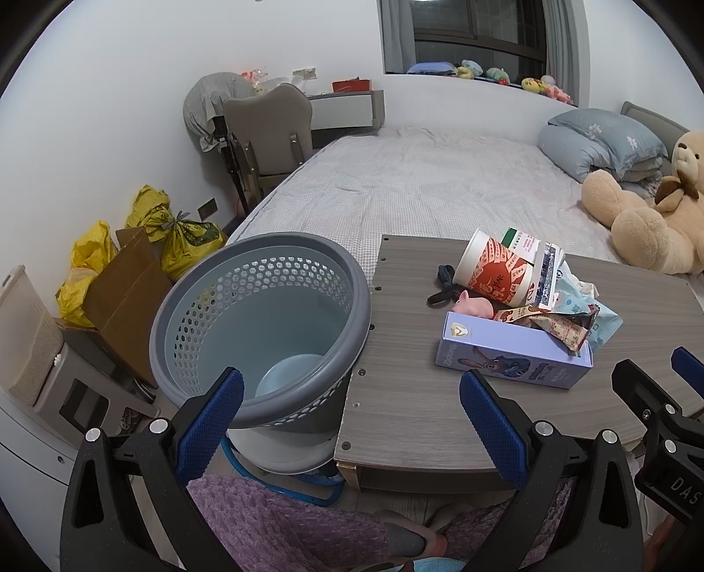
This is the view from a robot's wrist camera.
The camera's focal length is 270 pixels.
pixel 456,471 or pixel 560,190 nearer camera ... pixel 456,471
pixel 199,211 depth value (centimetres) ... 140.6
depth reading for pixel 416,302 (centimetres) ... 29.8
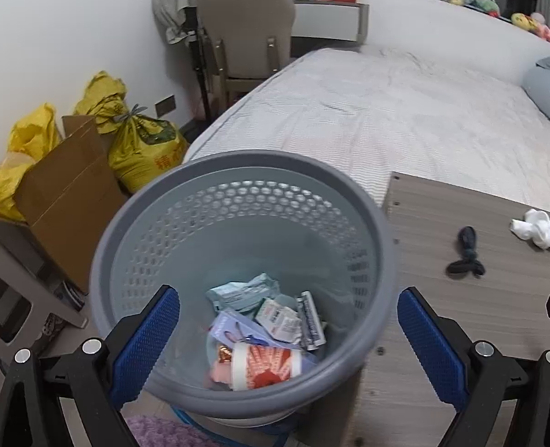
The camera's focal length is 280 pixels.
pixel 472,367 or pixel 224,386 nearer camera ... pixel 472,367
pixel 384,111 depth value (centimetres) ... 67.0
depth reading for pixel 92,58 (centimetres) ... 88.7
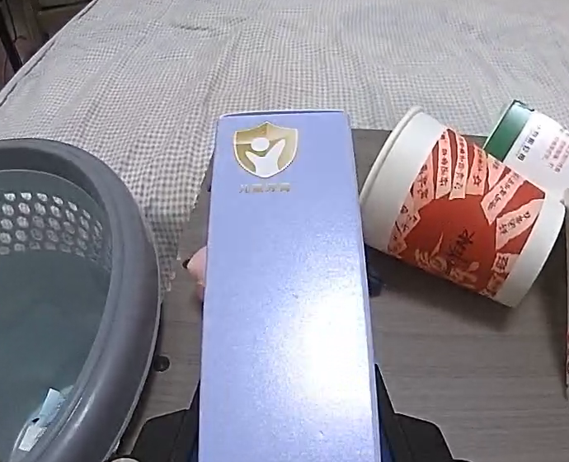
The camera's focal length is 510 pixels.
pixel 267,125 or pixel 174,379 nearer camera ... pixel 267,125
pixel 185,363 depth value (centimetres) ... 21.4
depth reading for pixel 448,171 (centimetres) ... 19.7
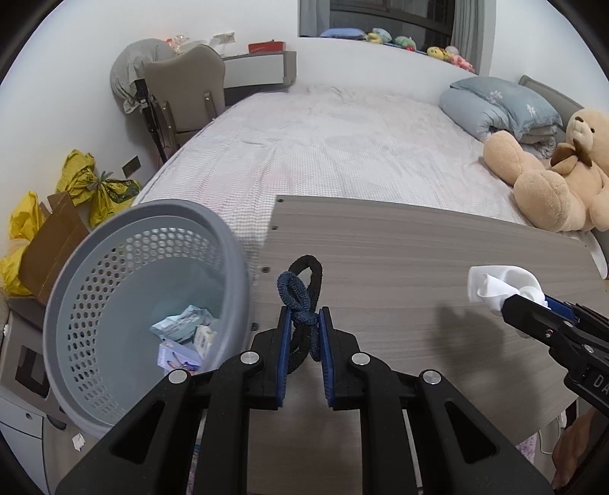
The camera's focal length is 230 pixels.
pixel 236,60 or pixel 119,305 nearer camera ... pixel 119,305
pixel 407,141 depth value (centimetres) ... 68.4
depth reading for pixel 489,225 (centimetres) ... 26.9
